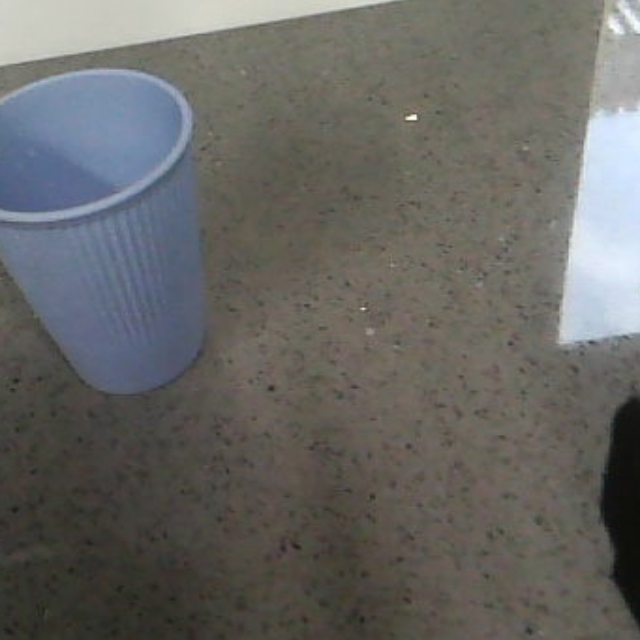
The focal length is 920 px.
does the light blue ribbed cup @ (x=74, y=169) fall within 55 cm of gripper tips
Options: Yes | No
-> Yes
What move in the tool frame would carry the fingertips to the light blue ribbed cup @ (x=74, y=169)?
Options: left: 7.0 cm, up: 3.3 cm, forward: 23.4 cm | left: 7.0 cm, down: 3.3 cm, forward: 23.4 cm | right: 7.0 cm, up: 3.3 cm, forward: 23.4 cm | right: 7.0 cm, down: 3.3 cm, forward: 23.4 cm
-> left: 7.0 cm, down: 3.3 cm, forward: 23.4 cm
